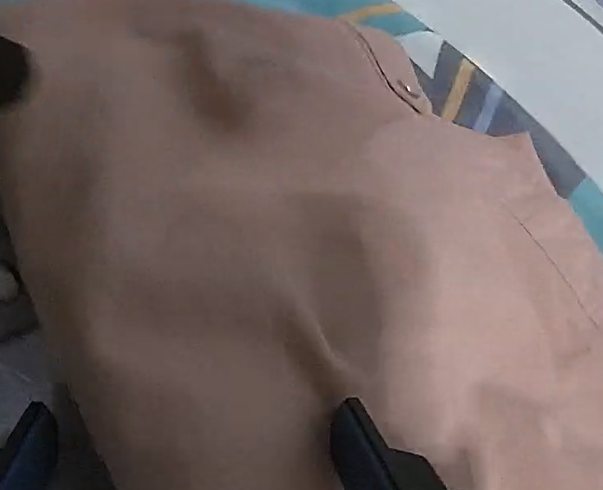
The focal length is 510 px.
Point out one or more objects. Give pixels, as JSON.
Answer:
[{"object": "pink shirt", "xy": [355, 286]}]

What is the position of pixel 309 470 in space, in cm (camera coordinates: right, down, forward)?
(0.4, 5.2, 10.9)

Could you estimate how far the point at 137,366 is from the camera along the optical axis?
0.111m

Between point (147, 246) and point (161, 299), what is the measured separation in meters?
0.016

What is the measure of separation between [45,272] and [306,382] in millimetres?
75

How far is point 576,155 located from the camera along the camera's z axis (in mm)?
346

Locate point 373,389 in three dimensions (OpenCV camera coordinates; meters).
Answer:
(0.020, 0.038, 0.131)

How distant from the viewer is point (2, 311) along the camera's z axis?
0.429 ft

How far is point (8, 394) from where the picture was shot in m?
0.116

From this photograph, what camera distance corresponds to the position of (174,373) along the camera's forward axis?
0.113 meters

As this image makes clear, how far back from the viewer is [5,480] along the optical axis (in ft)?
0.237

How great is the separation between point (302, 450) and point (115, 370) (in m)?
0.048

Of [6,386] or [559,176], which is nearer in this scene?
[6,386]

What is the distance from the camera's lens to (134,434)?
0.103 m

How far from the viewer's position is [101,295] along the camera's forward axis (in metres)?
0.118

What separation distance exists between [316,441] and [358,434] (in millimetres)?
14

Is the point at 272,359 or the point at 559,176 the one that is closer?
the point at 272,359
